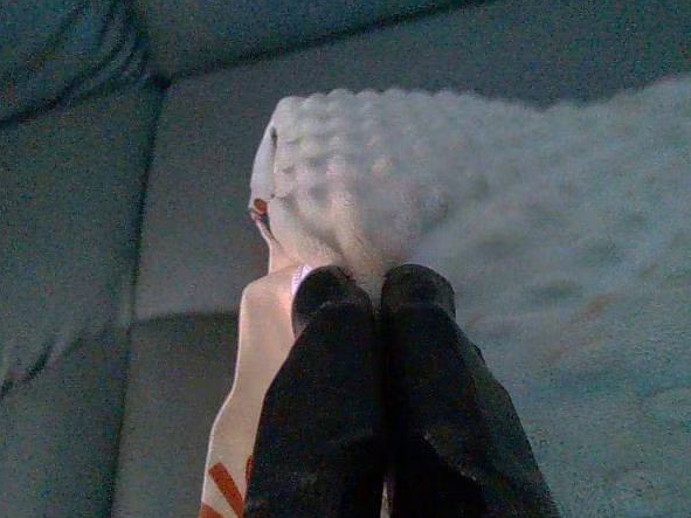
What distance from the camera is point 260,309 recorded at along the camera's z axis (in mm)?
121

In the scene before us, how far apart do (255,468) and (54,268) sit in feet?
1.068

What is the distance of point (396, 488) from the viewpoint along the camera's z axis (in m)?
0.064

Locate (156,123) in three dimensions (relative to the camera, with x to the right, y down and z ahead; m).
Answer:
(-0.168, -0.120, 0.419)

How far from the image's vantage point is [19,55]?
423mm

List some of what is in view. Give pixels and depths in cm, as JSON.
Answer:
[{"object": "fabric", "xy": [347, 190], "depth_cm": 11.6}]

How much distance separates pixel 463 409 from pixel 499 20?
0.426m

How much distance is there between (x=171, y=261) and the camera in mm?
313

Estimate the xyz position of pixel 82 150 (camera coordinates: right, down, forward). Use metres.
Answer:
(-0.224, -0.093, 0.401)

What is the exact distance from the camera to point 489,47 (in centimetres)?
38.2

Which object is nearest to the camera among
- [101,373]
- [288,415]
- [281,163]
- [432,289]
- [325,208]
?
[288,415]

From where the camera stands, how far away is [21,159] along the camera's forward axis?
40.4 cm

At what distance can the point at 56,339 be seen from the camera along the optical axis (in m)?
0.285

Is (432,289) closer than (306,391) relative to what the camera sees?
No

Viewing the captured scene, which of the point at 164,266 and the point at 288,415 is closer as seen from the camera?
the point at 288,415

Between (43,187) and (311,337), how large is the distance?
1.287ft

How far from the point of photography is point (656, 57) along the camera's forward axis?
0.331m
